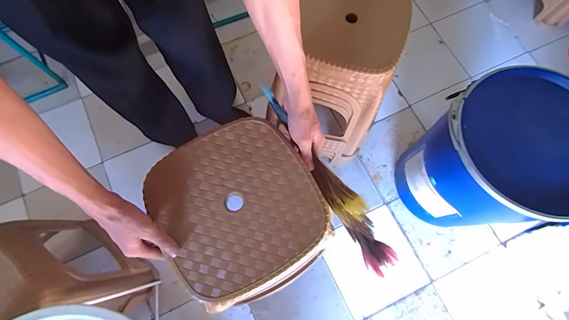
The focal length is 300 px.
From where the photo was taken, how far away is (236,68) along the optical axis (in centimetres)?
124.0

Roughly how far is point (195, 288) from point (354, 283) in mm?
708

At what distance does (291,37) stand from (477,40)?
129.8 centimetres

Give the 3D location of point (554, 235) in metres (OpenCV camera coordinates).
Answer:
(0.948, 0.266, 1.095)

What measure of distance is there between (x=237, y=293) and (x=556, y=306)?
117.6 centimetres

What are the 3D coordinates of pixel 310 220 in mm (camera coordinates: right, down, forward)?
(42, 98, 489)

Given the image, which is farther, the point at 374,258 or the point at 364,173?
the point at 364,173

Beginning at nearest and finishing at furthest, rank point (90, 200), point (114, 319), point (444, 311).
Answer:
point (90, 200) → point (114, 319) → point (444, 311)

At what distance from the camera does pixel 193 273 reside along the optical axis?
1.505 feet

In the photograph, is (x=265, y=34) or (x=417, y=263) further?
(x=417, y=263)

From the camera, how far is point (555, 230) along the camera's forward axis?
3.592ft

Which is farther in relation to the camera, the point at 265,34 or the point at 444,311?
the point at 444,311

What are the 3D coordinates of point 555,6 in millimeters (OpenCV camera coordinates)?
(1108, -630, 1280)

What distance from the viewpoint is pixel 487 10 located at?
1397mm

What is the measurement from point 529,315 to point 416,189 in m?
0.592

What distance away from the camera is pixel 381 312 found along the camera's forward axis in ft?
3.297

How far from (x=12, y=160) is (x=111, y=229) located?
0.490ft

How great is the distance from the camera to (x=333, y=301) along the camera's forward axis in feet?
3.312

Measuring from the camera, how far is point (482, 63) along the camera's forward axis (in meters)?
1.310

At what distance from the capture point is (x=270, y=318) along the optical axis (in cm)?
98.7

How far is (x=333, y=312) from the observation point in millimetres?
999

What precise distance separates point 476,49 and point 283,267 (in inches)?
54.24

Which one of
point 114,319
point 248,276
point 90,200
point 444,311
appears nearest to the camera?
point 90,200
